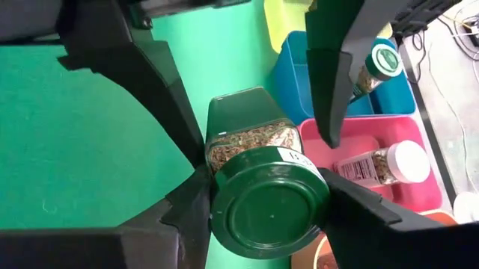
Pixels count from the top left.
How about the white-capped jar at (394, 164), does it exceed 2 centimetres across?
a. Yes
b. No

a

Out of the blue bin at (390, 101) and the white-capped jar at (394, 164), which one is the farther away?
a. the blue bin
b. the white-capped jar

a

